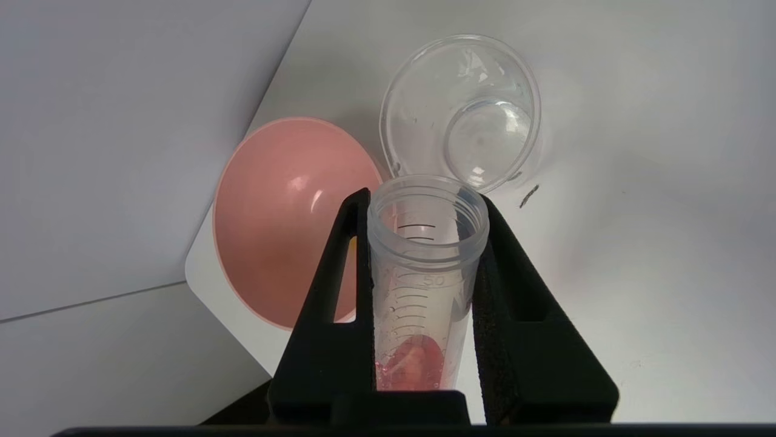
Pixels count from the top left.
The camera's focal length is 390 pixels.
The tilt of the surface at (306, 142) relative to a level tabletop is 69°.
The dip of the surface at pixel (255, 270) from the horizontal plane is 72°.
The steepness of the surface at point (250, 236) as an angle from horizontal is 69°.
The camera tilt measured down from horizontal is 67°.
